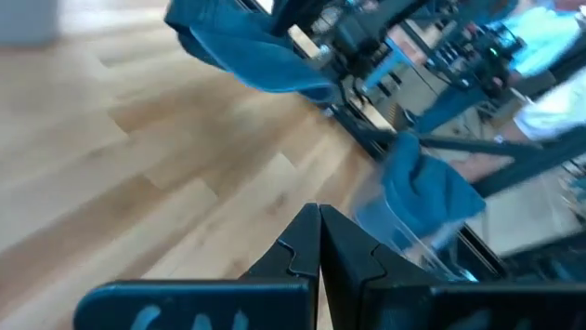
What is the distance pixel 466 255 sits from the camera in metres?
0.64

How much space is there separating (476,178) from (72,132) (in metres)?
0.63

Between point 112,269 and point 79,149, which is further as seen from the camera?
point 79,149

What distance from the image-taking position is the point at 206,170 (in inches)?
15.10

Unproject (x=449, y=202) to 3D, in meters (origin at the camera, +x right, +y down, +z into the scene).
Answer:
(0.241, 0.058, 0.460)

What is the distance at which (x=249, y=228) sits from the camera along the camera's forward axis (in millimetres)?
374

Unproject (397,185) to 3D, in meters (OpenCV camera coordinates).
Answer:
(0.157, 0.031, 0.448)

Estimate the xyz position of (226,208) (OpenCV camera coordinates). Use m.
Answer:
(-0.082, 0.054, 0.370)

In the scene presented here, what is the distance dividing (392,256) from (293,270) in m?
0.02

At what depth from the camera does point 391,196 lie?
1.429 ft

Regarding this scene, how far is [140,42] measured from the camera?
0.44 m

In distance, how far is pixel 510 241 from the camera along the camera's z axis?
2.79 m

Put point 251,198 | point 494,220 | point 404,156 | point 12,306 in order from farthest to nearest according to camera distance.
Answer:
point 494,220
point 404,156
point 251,198
point 12,306

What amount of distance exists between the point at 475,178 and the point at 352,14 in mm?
379

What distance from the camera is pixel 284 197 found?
1.429 feet

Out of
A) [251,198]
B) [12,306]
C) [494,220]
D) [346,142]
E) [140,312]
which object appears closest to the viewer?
[140,312]

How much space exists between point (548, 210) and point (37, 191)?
476.7 centimetres

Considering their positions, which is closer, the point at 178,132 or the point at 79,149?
the point at 79,149

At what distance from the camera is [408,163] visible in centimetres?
47.9

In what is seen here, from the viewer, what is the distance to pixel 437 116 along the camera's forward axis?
296.1 centimetres

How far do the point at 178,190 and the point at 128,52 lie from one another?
217mm

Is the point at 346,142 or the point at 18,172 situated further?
the point at 346,142

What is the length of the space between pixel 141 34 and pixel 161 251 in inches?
12.92
